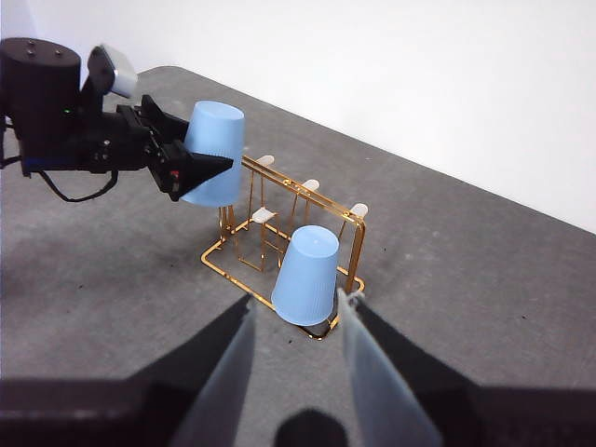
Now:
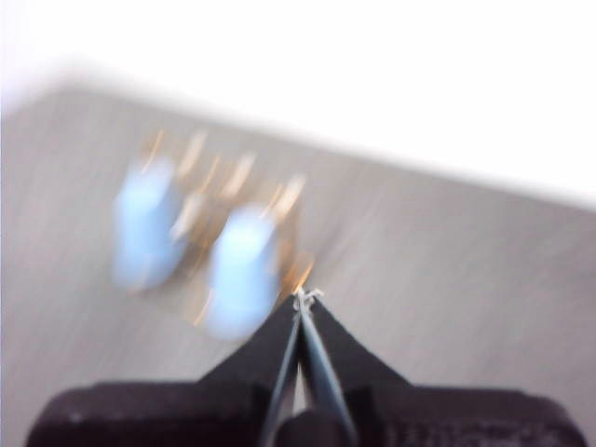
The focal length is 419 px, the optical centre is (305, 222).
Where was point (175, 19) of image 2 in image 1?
[273, 20]
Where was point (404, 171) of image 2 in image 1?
[475, 199]
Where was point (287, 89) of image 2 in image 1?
[368, 101]
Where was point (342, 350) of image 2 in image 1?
on the gripper
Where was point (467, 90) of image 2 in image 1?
[557, 127]
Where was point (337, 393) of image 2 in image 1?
on the gripper
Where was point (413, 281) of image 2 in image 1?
[468, 312]
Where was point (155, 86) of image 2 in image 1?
[242, 81]
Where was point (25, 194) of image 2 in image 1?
hidden
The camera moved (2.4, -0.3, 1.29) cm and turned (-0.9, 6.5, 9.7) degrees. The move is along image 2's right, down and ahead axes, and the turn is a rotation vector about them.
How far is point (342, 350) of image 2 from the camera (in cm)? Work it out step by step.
Same point in image 1: it moves with the camera, so can't triangulate
Estimated depth ≈ 9.3 cm
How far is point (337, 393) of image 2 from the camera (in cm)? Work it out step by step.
Same point in image 1: it moves with the camera, so can't triangulate
Estimated depth ≈ 7.8 cm
